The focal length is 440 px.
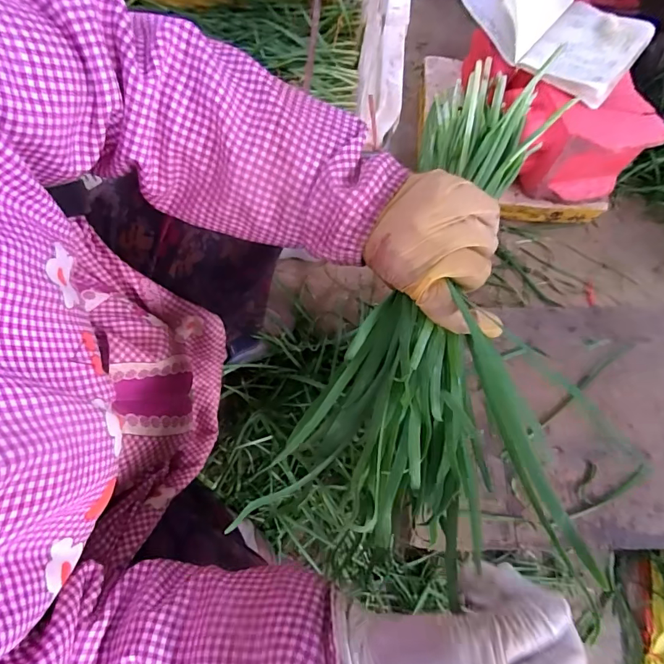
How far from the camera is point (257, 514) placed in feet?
2.231

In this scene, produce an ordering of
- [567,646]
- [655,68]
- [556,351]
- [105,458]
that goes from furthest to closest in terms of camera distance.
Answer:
[655,68] → [556,351] → [105,458] → [567,646]

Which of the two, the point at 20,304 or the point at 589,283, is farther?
the point at 589,283

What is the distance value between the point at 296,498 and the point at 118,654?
0.433 meters

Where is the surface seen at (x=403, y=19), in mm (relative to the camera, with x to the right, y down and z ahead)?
(79, -362, 541)

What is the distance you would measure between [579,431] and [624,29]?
2.275ft

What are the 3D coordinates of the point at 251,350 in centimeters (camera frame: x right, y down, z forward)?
(-13.6, 3.2, 70.8)

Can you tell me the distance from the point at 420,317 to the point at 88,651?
0.307 meters

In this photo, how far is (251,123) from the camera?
319 millimetres

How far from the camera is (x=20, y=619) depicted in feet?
0.715

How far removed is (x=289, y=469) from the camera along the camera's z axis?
689 millimetres

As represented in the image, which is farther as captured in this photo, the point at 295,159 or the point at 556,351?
the point at 556,351

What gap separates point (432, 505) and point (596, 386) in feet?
1.321

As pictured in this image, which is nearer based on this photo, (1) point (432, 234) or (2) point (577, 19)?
(1) point (432, 234)

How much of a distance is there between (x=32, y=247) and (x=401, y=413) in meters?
0.249

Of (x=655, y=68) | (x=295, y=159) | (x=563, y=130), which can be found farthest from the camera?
(x=655, y=68)

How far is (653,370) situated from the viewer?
0.598 m

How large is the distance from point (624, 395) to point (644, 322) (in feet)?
0.337

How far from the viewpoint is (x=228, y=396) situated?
2.398 feet

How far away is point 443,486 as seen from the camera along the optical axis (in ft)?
0.926

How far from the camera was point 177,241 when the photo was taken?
0.398m

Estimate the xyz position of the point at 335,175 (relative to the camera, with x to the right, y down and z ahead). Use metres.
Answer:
(0.000, -0.110, 0.321)

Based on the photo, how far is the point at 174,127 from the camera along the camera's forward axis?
12.39 inches
